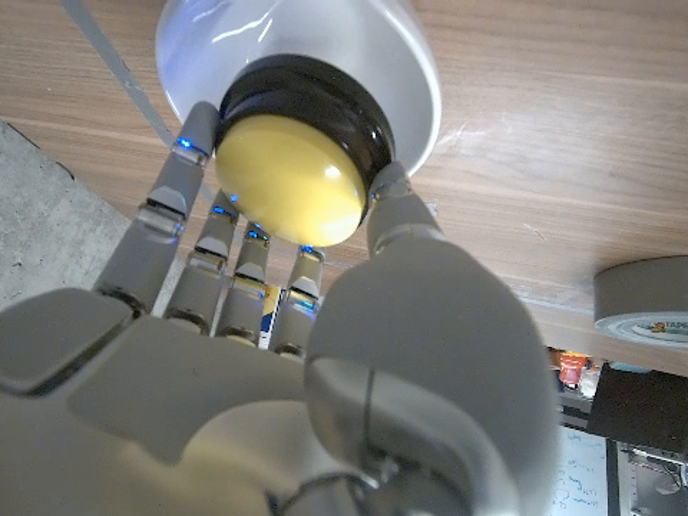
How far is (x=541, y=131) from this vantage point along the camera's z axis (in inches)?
9.11

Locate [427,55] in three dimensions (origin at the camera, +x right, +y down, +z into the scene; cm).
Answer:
(3.1, -7.2, 13.1)

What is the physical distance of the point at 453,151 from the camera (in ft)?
0.85

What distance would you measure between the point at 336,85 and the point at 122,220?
1.930ft

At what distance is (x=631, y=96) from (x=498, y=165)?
0.08 meters

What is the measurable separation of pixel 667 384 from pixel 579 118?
3.109 ft

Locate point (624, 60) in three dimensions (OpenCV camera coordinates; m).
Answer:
(0.138, -0.091, 0.185)

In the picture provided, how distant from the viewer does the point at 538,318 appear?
0.60 metres

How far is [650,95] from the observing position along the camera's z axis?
201 mm

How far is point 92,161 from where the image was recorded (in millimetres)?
367

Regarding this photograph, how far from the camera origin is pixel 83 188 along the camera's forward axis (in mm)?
444

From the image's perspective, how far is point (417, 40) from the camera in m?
0.13

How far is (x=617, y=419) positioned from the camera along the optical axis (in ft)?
3.10

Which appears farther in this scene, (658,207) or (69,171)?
(69,171)

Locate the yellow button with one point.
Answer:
(285,172)

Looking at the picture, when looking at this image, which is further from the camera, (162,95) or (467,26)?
(162,95)

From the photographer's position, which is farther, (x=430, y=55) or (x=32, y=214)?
(x=32, y=214)

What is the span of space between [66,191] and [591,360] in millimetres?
1340
